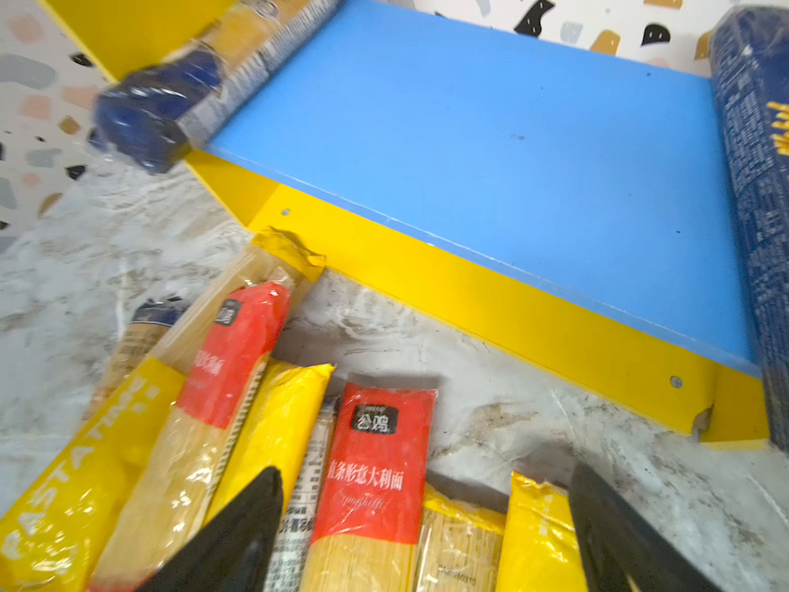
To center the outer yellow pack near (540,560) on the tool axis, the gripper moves 7.4 centimetres to the right and 14.7 centimetres down.
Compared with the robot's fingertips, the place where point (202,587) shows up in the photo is lower.
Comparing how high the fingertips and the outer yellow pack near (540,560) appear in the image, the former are higher.
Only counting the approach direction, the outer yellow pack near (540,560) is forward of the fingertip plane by 5.3 centimetres.
